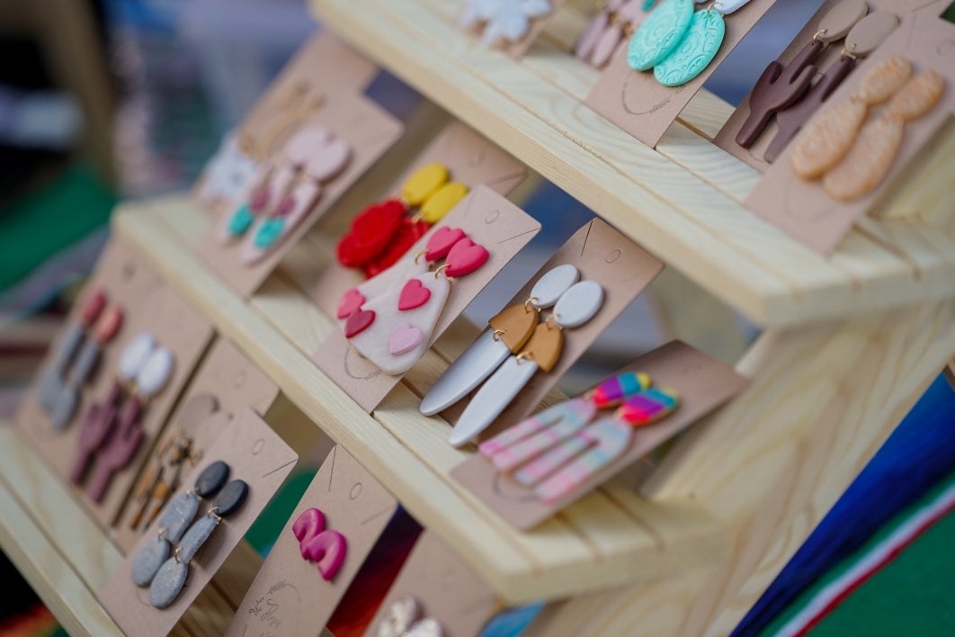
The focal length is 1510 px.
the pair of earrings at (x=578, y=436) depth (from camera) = 18.5 inches
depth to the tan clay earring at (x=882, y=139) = 17.9 inches
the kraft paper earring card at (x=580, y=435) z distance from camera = 18.5 inches
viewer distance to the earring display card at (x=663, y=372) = 19.2 inches
